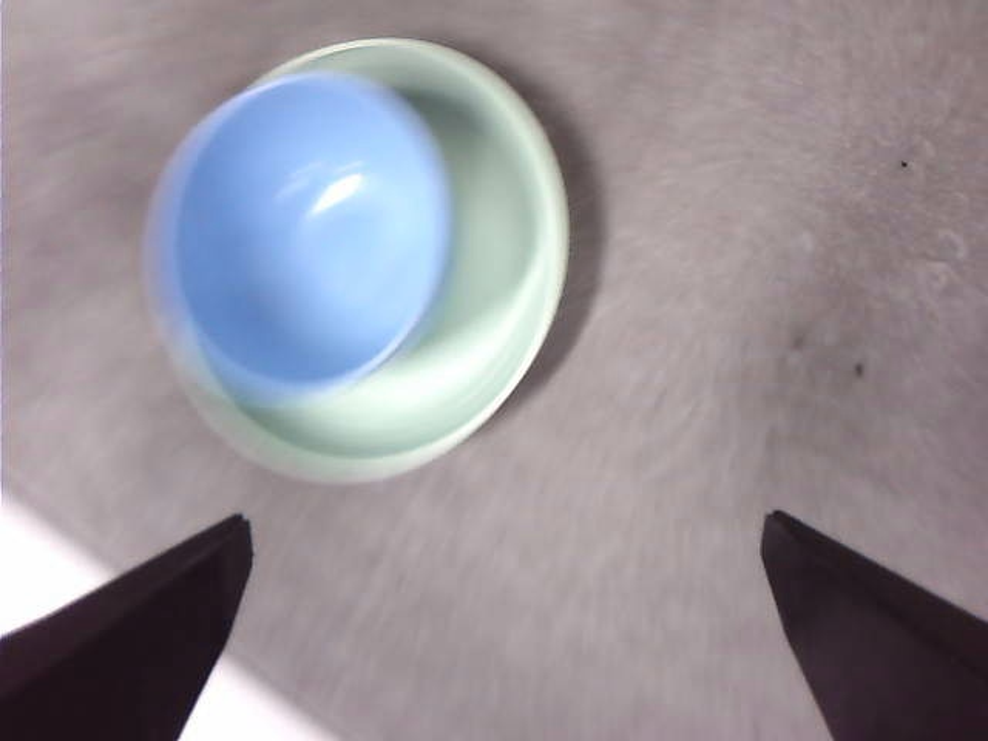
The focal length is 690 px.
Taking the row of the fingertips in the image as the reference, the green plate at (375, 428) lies above it.
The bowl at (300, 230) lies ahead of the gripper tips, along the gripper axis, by 23.3 cm.
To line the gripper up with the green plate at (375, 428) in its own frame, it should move 6.1 cm to the left and 7.0 cm down.
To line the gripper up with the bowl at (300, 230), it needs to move 10.0 cm to the left.
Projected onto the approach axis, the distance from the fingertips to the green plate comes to 18.5 cm.
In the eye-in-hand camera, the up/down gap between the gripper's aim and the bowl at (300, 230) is 1.3 cm up.
